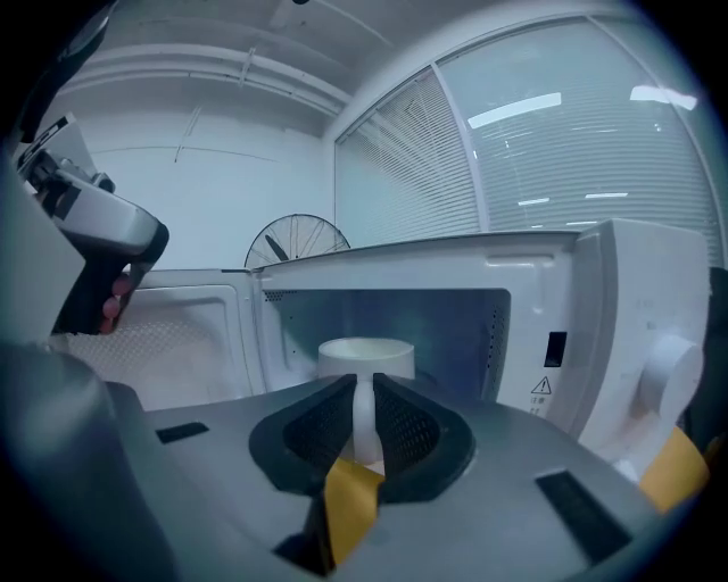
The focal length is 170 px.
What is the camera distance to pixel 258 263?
1.039 m

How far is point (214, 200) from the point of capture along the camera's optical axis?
981mm

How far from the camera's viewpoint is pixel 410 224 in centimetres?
85.7

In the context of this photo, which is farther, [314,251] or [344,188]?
[344,188]

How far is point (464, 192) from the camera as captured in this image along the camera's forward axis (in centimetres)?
62.9

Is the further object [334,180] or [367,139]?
[334,180]

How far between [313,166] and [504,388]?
199.0 centimetres

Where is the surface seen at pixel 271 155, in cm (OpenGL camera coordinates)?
(-86.2, 124.9, -122.1)

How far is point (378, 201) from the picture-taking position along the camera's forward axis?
1.012 meters

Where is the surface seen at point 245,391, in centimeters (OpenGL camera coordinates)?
(-18.0, -15.1, -20.5)

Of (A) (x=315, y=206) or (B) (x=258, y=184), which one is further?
(A) (x=315, y=206)

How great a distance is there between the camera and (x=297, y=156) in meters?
1.367

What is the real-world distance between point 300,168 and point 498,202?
64.95 inches

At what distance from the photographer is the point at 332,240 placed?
40.21 inches

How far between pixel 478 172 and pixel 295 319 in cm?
86.1

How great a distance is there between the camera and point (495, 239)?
87mm

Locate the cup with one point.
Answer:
[366,356]

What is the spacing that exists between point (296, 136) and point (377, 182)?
1.224 meters
